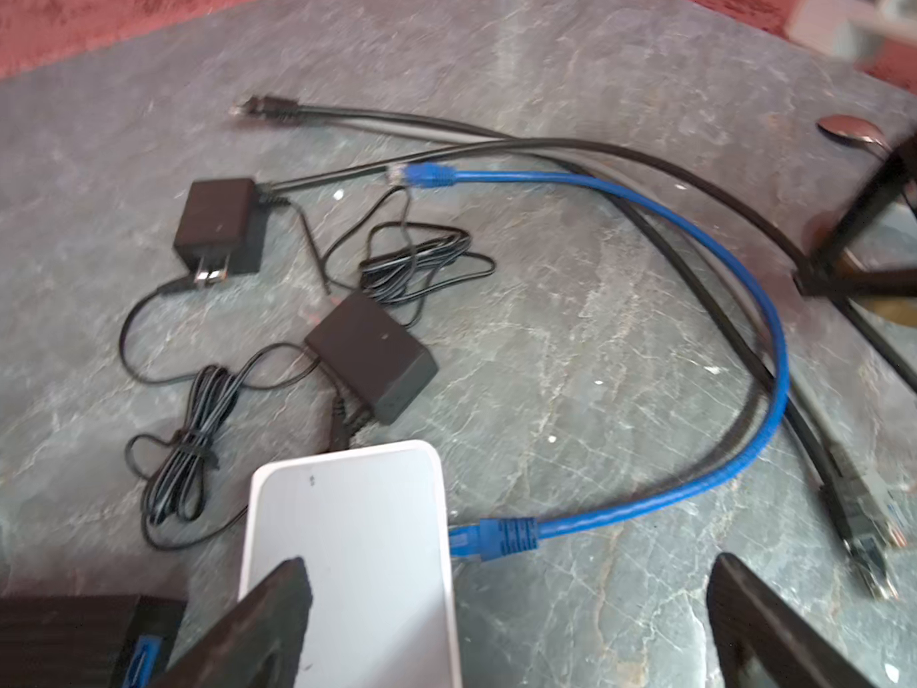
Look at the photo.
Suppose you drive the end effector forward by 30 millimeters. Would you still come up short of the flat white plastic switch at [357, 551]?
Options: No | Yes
Yes
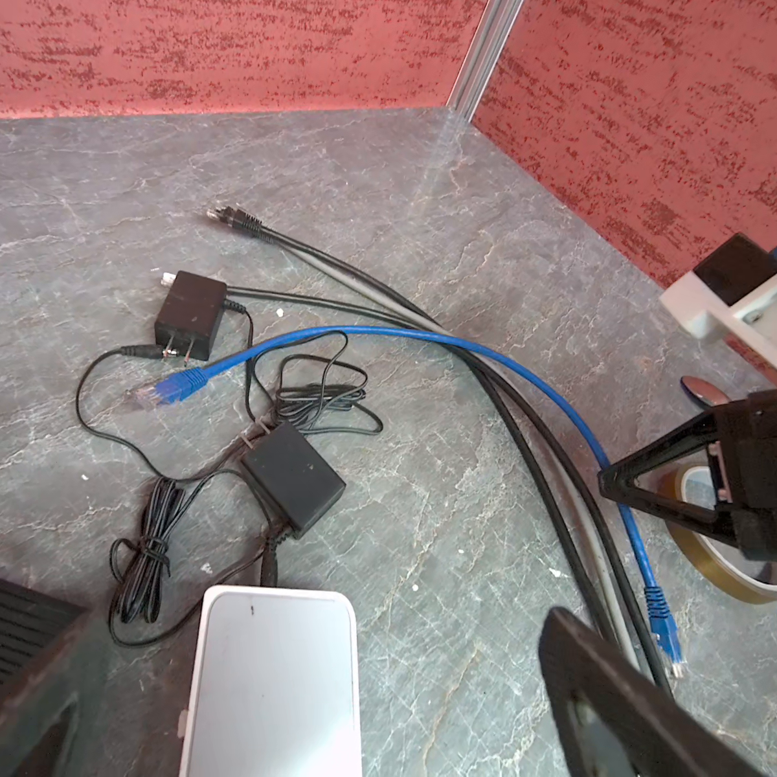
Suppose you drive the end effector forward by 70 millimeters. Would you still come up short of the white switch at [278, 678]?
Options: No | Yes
No
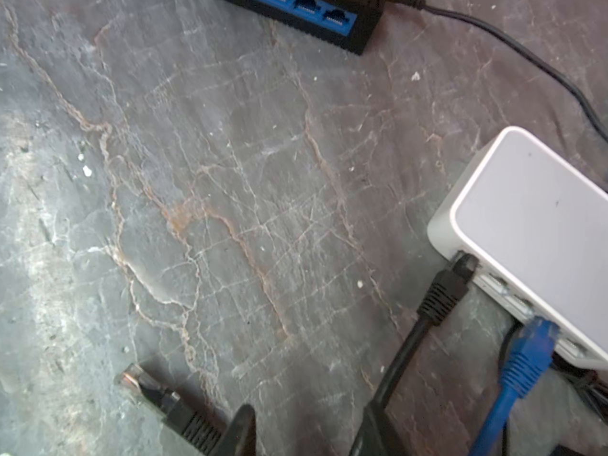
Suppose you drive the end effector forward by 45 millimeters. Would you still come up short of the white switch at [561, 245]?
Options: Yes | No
Yes
